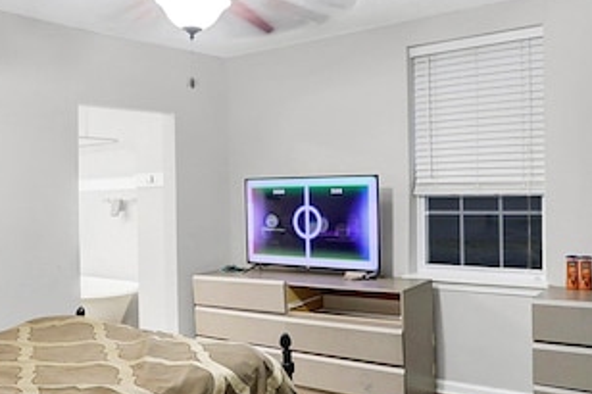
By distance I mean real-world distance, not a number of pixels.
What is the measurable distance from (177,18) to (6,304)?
230 centimetres

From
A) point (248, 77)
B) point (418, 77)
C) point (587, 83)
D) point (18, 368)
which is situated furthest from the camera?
point (248, 77)

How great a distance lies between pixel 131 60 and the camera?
4884 millimetres

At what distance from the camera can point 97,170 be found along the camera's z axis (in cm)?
619

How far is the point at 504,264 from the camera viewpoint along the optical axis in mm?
4400

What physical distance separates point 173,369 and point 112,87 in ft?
9.32

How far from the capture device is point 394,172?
4.68 metres

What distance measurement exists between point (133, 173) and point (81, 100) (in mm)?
1272

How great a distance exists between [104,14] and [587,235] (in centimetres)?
329

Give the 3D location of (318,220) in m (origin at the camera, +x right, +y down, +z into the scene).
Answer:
(0.16, 0.17, 4.81)

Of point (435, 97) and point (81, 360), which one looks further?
point (435, 97)

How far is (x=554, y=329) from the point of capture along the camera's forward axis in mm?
3542

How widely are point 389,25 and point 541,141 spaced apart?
4.40 feet

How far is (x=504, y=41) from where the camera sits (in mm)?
4285

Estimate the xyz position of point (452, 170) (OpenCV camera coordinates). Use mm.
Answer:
(1072, -182, 4525)

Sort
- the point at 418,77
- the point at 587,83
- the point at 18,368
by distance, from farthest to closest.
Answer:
the point at 418,77 → the point at 587,83 → the point at 18,368

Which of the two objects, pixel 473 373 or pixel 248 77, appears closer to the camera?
pixel 473 373

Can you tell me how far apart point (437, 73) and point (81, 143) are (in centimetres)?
339

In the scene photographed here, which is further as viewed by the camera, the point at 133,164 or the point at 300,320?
the point at 133,164

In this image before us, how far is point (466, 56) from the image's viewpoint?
14.6 feet

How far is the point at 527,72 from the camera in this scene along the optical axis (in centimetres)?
422

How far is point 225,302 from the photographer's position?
4.90 m

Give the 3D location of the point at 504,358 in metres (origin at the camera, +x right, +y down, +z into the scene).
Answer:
(1.35, 1.05, 4.24)
